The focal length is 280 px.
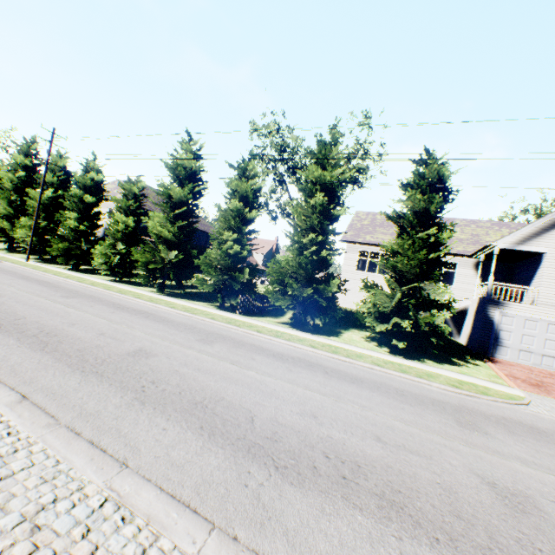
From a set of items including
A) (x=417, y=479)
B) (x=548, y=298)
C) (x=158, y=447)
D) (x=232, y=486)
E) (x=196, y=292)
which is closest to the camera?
(x=232, y=486)

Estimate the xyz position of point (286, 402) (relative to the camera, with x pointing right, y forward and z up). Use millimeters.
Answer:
(199, 6074, -2743)

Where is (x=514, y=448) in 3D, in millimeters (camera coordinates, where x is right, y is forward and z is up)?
(5135, 6008, -3708)

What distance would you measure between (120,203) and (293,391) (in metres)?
22.5

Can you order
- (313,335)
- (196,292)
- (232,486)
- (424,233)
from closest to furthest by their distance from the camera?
(232,486) → (424,233) → (313,335) → (196,292)

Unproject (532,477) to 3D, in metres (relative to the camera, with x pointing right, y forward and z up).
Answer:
(4.59, 4.99, -3.59)

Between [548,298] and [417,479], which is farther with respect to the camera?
[548,298]

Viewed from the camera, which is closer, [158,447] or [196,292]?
[158,447]

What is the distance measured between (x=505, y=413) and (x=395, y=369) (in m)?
3.34

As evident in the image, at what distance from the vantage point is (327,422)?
5.52 m

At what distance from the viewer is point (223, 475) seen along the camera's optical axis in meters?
3.56

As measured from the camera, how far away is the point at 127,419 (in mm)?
4352

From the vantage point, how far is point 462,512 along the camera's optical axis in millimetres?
3764

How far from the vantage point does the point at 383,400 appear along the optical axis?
743 cm

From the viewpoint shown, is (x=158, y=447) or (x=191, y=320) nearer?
(x=158, y=447)

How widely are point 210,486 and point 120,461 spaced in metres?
1.18

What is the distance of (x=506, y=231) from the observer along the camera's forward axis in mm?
24219

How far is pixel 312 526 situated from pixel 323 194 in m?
15.8

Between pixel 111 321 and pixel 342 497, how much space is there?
9.58 metres

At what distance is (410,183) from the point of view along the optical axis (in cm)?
1444

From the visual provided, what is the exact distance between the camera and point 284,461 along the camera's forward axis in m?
4.07

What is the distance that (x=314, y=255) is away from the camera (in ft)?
54.3

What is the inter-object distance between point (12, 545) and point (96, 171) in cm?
2993
